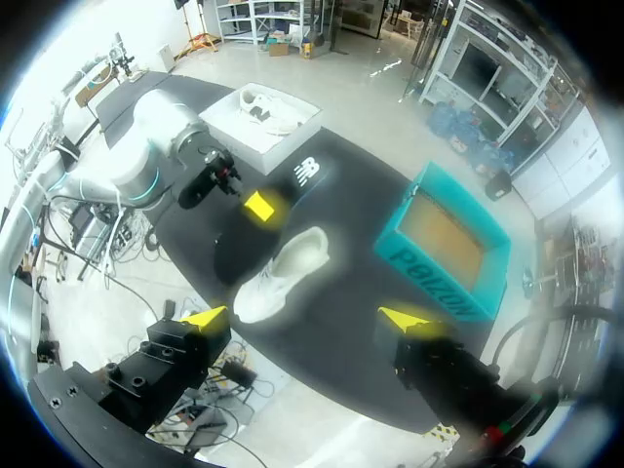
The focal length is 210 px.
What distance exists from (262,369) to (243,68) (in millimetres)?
3657

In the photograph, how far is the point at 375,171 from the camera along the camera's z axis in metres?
0.644

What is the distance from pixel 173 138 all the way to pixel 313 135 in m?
0.539

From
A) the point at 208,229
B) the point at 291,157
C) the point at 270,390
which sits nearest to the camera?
the point at 208,229

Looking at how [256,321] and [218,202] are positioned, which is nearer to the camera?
[256,321]

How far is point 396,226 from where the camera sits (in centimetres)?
41.0

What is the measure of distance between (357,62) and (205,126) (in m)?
3.516

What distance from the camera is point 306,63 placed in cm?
230.2

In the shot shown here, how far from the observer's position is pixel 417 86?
2.060m

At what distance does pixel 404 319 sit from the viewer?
82mm

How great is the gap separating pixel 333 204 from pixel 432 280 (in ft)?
1.151

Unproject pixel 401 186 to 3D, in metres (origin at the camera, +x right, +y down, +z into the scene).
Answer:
(0.321, -0.168, 0.627)

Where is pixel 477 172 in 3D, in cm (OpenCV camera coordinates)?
(197.0, -74.1, 166.3)

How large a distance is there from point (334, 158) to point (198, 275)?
56.5 cm

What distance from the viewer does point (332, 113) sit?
73.68 inches

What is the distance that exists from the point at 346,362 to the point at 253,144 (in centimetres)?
73.9

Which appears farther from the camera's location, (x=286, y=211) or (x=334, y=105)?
(x=334, y=105)

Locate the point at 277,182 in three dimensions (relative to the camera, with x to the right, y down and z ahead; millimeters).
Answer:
(-44, -83, 311)

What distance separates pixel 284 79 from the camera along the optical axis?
212.5 cm

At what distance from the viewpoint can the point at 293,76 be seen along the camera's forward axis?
7.059 feet

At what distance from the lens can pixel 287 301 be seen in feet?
1.669

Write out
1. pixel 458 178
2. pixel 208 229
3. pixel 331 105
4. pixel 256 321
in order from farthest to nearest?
pixel 331 105, pixel 458 178, pixel 208 229, pixel 256 321

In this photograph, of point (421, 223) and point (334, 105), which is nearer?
point (421, 223)
